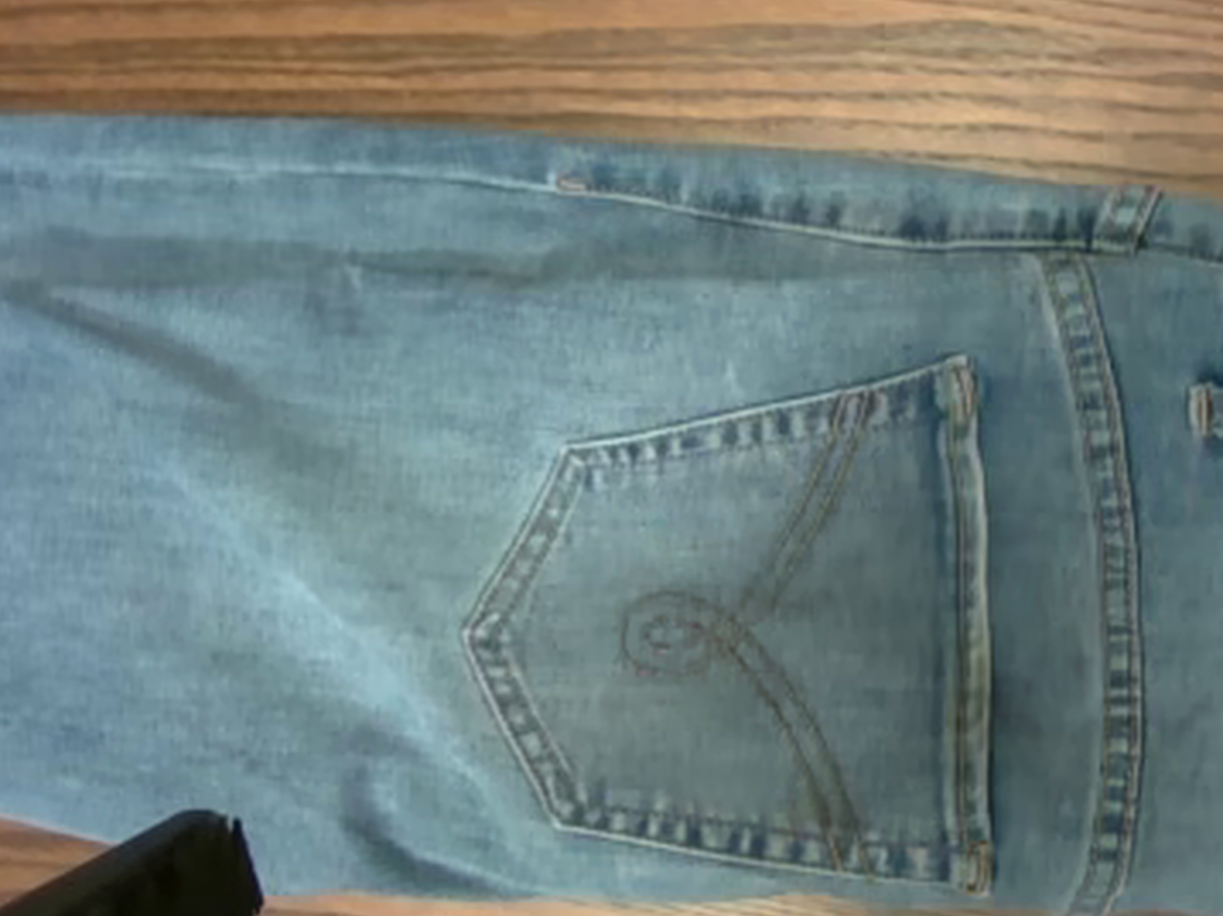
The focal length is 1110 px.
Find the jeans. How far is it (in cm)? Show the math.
Location: (606, 521)
Edges: (542, 893), (570, 145)
Size in pixels = sqrt((570 - 542)^2 + (893 - 145)^2) = 749 px
Actual size ≈ 22.9 cm
Depth = focal length * actual size / size in pixels = 1110 * 22.9 / 749 = 33.9 cm
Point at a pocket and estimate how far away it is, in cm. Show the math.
Location: (725, 630)
Edges: (466, 627), (985, 627)
Size in pixels = 985 - 466 = 519 px
Actual size ≈ 15.4 cm
Depth = focal length * actual size / size in pixels = 1110 * 15.4 / 519 = 32.9 cm
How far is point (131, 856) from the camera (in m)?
0.081
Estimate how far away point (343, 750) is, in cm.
34.4
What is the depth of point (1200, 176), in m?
0.301
